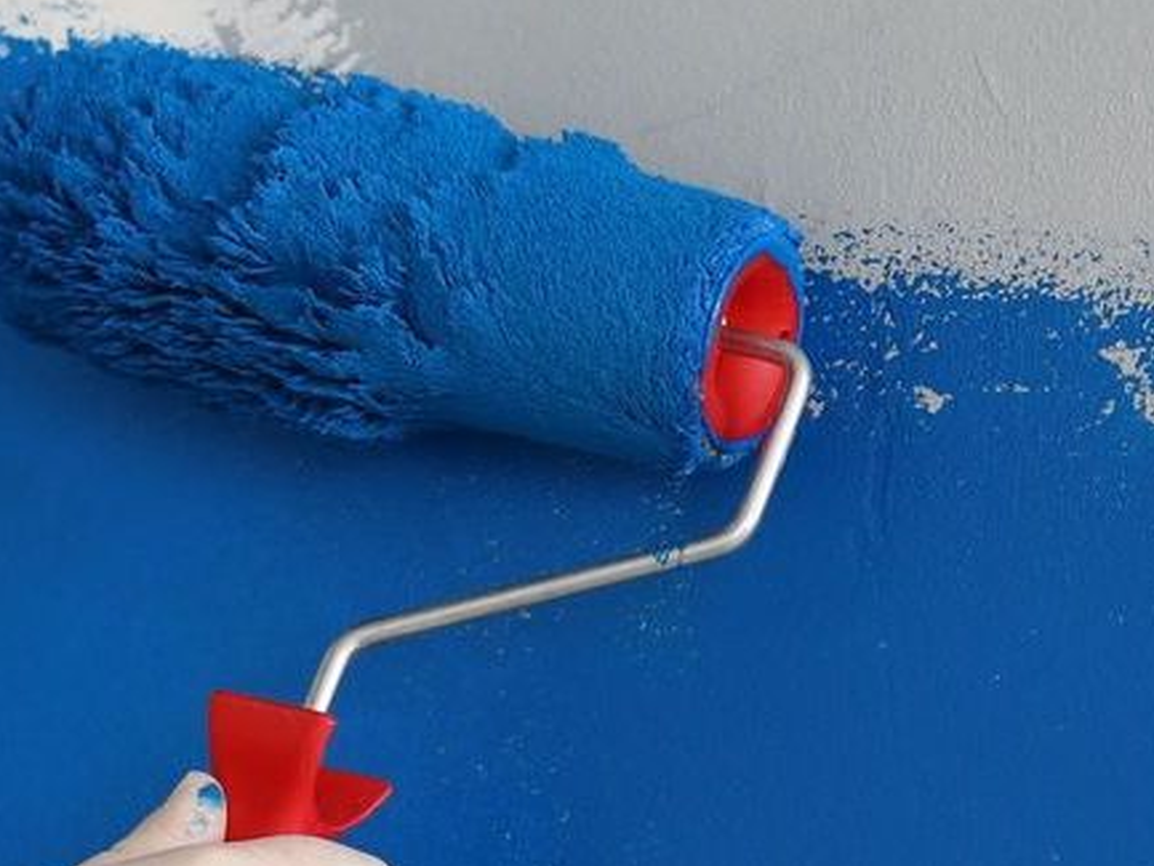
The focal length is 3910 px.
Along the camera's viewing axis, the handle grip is 837mm out.
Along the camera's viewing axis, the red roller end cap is 867mm out.
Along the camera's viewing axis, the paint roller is 863mm out.
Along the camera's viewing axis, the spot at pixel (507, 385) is 860mm out.
